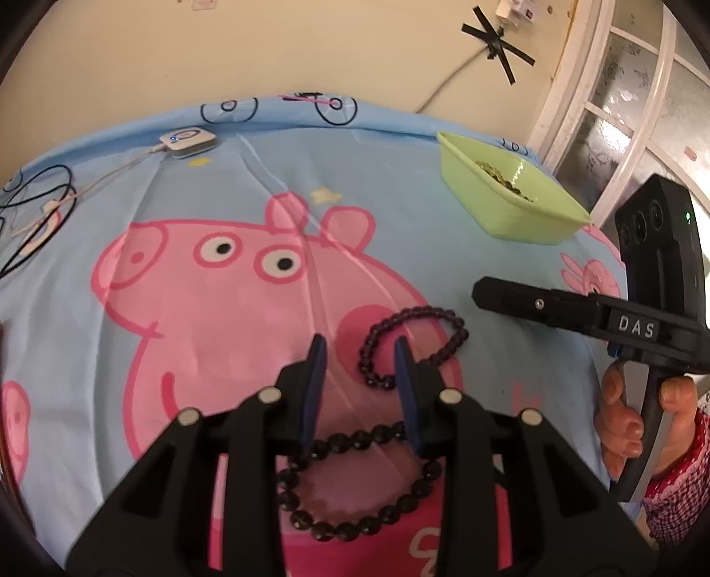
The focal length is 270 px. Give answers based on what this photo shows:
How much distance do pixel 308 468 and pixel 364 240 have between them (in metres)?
0.148

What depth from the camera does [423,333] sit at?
0.150m

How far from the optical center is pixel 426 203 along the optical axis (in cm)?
25.1

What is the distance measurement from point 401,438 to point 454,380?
0.147 ft

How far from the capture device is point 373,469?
0.096 meters

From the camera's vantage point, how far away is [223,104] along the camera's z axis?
0.274 m

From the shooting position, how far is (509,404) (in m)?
0.127

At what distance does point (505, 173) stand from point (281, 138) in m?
0.309

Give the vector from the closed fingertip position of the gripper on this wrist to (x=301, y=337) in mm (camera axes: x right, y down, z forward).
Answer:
(-28, -7, 3)

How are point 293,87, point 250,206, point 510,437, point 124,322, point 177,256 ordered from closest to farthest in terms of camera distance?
1. point 510,437
2. point 124,322
3. point 177,256
4. point 250,206
5. point 293,87

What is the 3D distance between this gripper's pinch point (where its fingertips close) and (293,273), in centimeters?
6.3

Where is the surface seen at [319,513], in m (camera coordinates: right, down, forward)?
(-0.016, 0.093, 0.079)

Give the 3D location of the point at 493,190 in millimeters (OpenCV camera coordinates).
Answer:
(115, -78, 205)

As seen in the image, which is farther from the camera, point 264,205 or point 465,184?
point 465,184

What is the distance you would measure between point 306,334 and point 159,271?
0.340ft

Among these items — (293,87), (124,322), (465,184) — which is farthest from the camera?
(293,87)

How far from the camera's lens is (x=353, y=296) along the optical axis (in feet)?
0.517

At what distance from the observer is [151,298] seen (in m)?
0.125

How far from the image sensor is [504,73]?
388mm

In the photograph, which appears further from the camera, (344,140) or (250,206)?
(344,140)

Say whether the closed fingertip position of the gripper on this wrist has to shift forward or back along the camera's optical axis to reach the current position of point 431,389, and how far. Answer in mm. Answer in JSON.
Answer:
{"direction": "back", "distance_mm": 47}

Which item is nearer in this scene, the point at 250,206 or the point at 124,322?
the point at 124,322

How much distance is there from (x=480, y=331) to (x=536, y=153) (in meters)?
0.620

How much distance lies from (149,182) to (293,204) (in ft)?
0.519

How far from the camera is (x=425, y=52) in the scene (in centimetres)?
32.9

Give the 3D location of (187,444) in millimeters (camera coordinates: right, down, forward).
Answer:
(-44, 42, 51)

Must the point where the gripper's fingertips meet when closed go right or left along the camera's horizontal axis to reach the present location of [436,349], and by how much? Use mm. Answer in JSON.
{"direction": "right", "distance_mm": 43}
